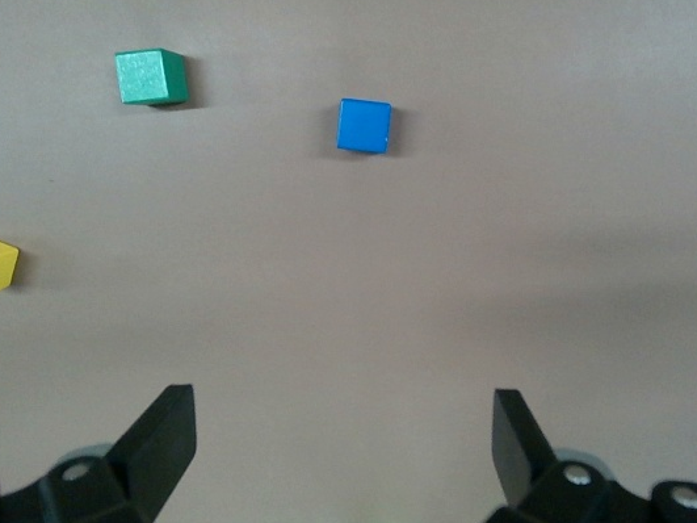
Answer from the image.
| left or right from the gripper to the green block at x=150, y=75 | left |
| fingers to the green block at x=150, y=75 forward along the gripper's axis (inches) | 14 |
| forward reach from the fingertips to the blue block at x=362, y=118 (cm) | 35 |
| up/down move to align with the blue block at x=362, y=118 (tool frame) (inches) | up 5 |
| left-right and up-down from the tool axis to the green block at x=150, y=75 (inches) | left 8, up 6 |
